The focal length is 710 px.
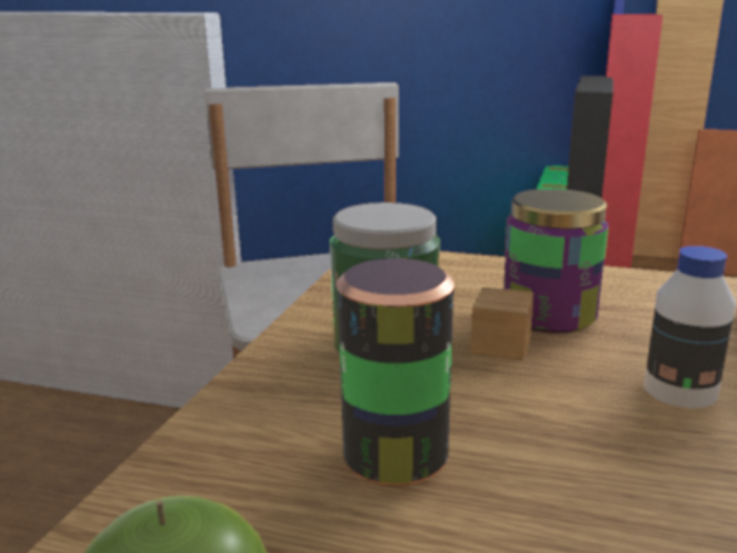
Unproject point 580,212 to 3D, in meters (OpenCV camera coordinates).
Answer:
(0.171, -0.052, 0.567)

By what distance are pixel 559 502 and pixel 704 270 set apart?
0.617 ft

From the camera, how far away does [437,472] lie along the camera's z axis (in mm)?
422

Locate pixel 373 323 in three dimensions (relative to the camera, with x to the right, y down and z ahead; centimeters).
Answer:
(0.3, 2.5, 37.8)

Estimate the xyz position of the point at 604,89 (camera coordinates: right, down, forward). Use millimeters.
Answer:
(496, -392, 1471)

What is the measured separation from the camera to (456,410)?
0.494 meters

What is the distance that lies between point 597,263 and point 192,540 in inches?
16.63

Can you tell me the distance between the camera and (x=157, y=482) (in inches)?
16.84

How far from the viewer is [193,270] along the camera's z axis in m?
1.766

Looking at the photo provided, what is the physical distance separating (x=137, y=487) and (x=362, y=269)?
18.4cm

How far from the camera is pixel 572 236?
22.39 inches

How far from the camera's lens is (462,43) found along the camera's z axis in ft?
8.484

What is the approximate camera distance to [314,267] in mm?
1614

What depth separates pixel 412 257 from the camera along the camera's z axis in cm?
51.9

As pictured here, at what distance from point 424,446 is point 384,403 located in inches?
1.52

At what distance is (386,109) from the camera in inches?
62.83
